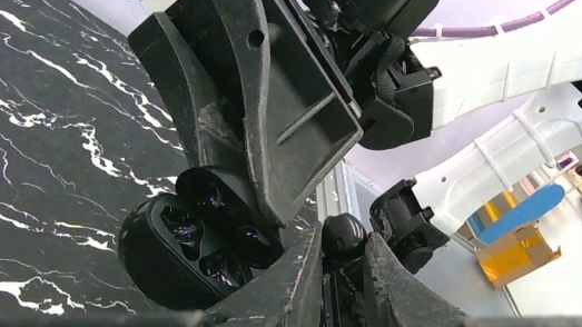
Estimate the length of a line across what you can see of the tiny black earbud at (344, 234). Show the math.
Real span ≈ 1.6 cm
Opposite edges: (344, 214), (344, 263)
Apparent span = 263 − 214 = 49 px
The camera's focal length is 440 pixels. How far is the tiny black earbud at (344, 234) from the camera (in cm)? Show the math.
Distance = focal length × real span ÷ apparent span = 440 × 1.6 ÷ 49 = 14.4 cm
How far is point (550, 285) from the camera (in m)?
2.17
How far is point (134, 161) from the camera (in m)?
0.43
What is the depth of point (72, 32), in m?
0.49
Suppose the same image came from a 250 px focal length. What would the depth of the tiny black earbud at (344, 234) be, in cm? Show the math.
Distance = focal length × real span ÷ apparent span = 250 × 1.6 ÷ 49 = 8.2 cm
